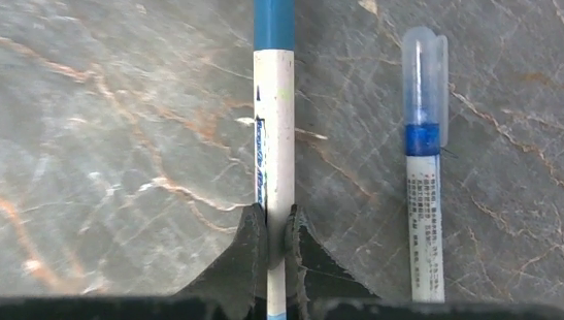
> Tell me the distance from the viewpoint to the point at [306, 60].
16.1 cm
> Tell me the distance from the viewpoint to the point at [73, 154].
17.3 cm
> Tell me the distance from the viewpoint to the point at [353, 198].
16.6 cm
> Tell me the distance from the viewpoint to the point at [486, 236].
16.4 cm
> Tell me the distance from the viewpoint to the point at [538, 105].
15.6 cm
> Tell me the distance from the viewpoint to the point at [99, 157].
17.2 cm
